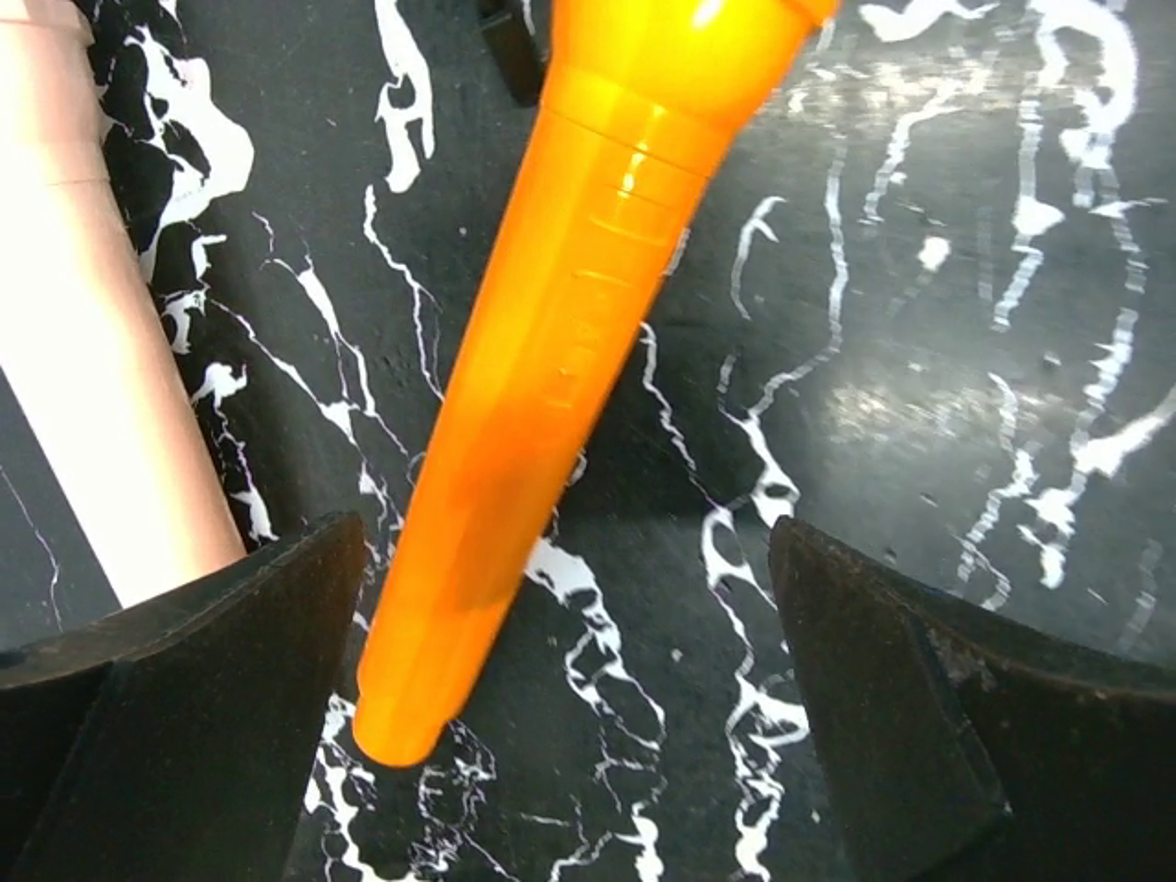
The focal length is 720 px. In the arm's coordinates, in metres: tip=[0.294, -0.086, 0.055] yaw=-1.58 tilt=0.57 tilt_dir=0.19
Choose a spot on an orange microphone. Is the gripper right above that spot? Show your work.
Orange microphone: at (655, 83)
Going straight down, the gripper lands at: (586, 469)
Offset right in the picture ≈ 0.015 m
Offset up in the picture ≈ 0.084 m
Picture right, in the arm's axes = (cos(yaw), sin(yaw)) = (cos(-1.58), sin(-1.58)) = (-0.009, -1.000)
Picture up, in the arm's axes = (-sin(yaw), cos(yaw)) = (1.000, -0.009)
Move = offset right × picture right + offset up × picture up = 0.015 × (-0.009, -1.000) + 0.084 × (1.000, -0.009) = (0.084, -0.016) m
Goal = tip + move = (0.294, -0.086) + (0.084, -0.016) = (0.378, -0.102) m
Distance to move = √(0.084² + (-0.016)²) = 0.086 m
Lined up (within 0.02 m)? 0.086 ≥ 0.02, so no
